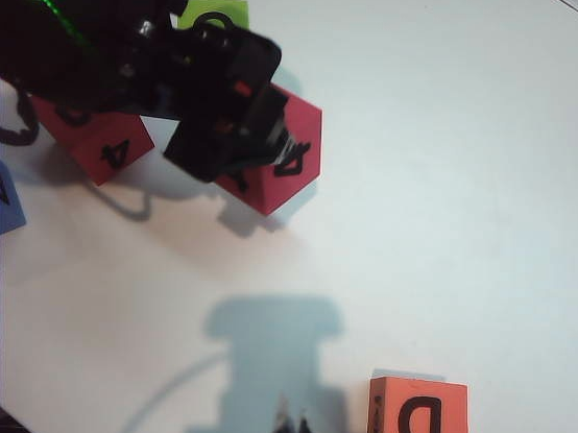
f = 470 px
between the red block at (104,142) and the orange block at (417,416), the one closer to the fingertips is the orange block.
Since the lime-green block at (241,17) won't move, the orange block at (417,416) must go to the left in the image to meet it.
Looking at the image, the orange block at (417,416) is positioned relative to the lime-green block at (241,17) in this vertical direction: down.
